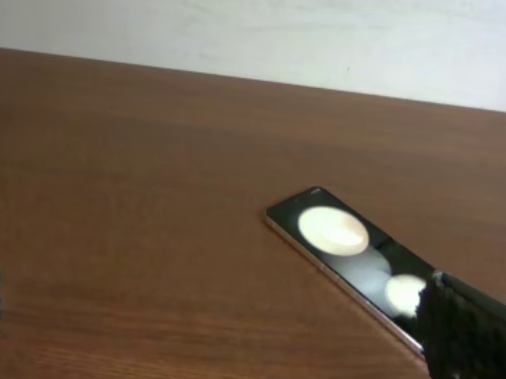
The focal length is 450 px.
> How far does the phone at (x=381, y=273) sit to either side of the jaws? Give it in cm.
12.1 to the right
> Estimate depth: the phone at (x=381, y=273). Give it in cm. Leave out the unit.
33.0
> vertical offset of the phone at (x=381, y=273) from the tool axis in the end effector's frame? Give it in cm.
16.4 down
